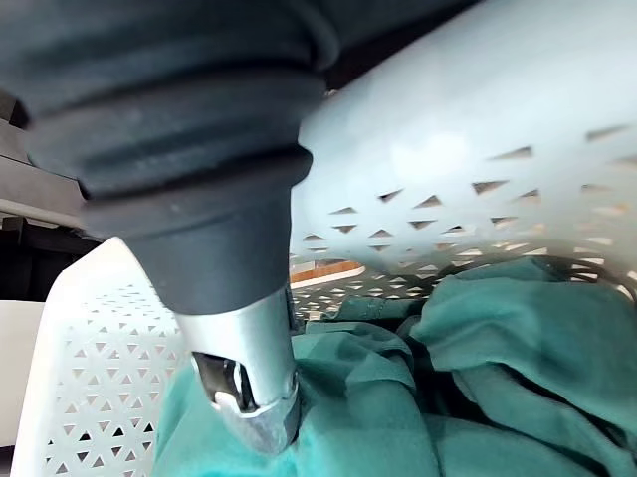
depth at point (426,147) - 2.1 in
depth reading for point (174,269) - 2.2 in
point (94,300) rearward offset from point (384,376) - 3.2 in
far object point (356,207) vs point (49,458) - Point (49,458)
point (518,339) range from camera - 3.3 in
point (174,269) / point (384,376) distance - 2.7 in
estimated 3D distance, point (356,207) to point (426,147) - 0.9 in
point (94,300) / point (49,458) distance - 3.2 in
